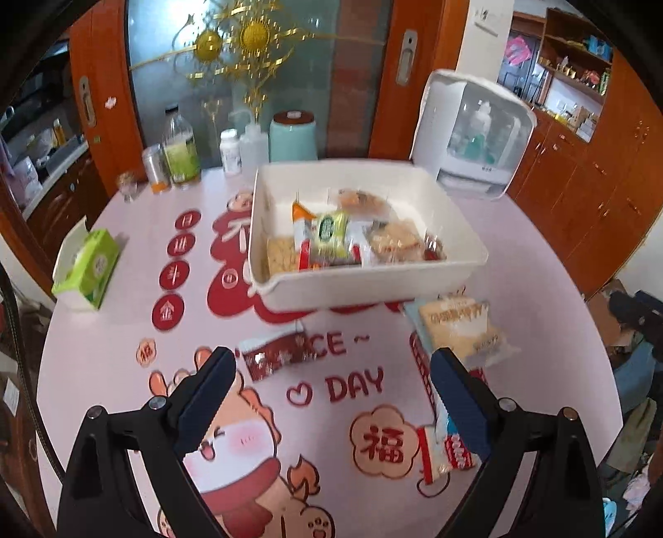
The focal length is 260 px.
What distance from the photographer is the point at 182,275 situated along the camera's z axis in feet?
1.138

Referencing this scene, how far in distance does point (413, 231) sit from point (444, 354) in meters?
0.354

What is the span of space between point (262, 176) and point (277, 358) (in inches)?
11.58

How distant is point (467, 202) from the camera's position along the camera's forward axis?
0.542m

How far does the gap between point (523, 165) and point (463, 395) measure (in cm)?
228.4

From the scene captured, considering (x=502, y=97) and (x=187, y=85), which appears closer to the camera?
(x=502, y=97)

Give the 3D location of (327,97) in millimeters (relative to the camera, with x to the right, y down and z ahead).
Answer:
(-5, -442, 502)

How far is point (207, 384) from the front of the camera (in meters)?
0.080

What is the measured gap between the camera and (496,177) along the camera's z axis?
18.93 inches

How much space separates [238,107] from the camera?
469 mm

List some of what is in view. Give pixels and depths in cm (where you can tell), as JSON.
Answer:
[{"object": "yellow-beige snack bag", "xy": [460, 331], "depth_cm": 29.5}, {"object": "white rectangular bin", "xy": [373, 285], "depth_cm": 30.0}, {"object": "dark red packet", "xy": [275, 351], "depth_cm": 27.7}, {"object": "green-labelled packet", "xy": [331, 236], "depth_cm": 33.1}, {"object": "green tissue box", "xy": [84, 264]}, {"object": "pale cracker pack", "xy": [395, 242], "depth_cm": 37.3}]

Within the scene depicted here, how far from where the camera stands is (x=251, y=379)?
26.8 cm

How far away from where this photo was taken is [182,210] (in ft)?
1.449

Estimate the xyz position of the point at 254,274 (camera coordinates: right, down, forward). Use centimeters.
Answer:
(-8.3, -0.6, 27.5)

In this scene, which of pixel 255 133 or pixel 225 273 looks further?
pixel 255 133

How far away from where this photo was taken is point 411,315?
330 mm

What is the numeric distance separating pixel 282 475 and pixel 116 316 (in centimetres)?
32.6

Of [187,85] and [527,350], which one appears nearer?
[527,350]
